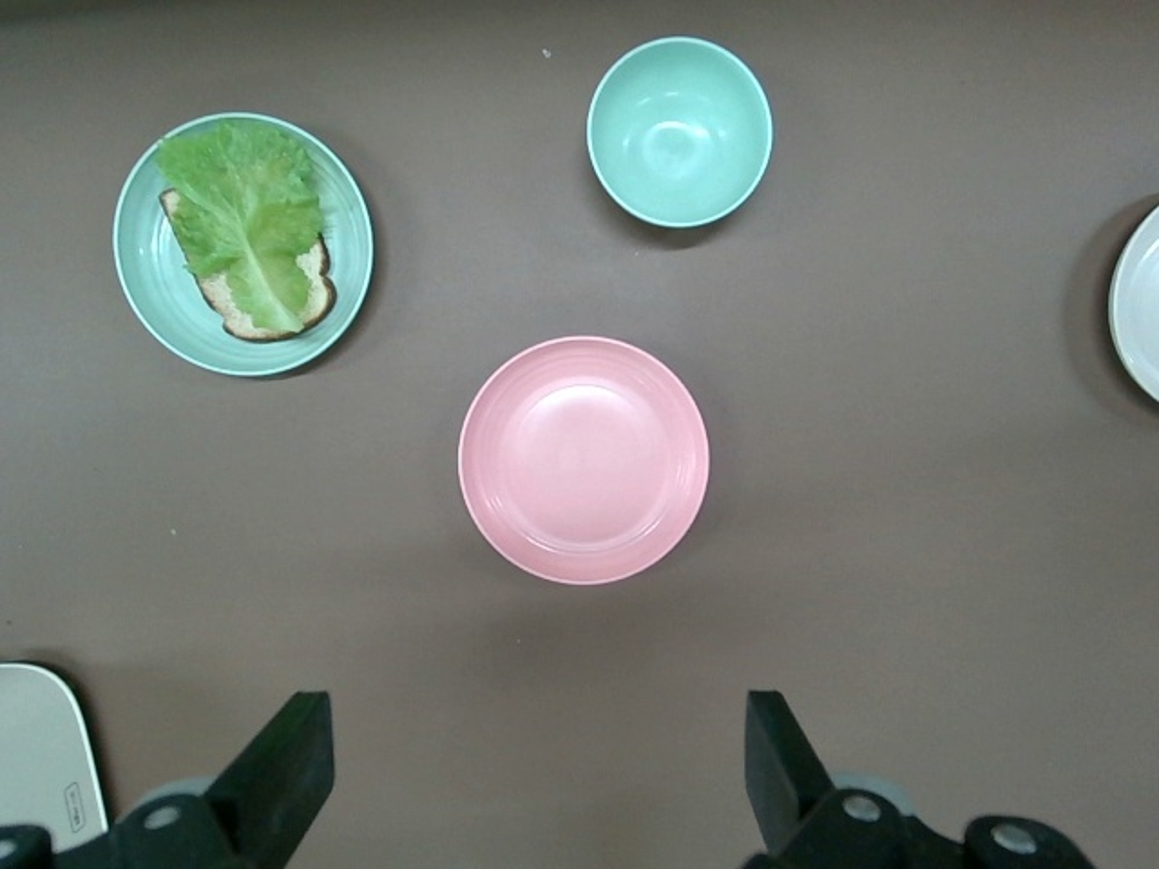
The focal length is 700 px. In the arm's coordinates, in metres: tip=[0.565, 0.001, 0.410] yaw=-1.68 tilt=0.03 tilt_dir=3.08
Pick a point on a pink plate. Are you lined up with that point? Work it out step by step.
Pink plate: at (584, 460)
Spot straight below the gripper: (572, 461)
Gap right in the picture ≈ 0.010 m
Gap up in the picture ≈ 0.000 m
Picture right, in the arm's axes = (cos(yaw), sin(yaw)) = (cos(-1.68), sin(-1.68)) = (-0.109, -0.994)
Picture up, in the arm's axes = (-sin(yaw), cos(yaw)) = (0.994, -0.109)
Move = gap right × picture right + gap up × picture up = 0.010 × (-0.109, -0.994) + 0.000 × (0.994, -0.109) = (-0.001, -0.010) m
Goal = tip + move = (0.565, 0.001) + (-0.001, -0.010) = (0.564, -0.009) m
Length of the move = √((-0.001)² + (-0.010)²) = 0.010 m
Lined up (within 0.02 m)? 0.010 < 0.02, so yes
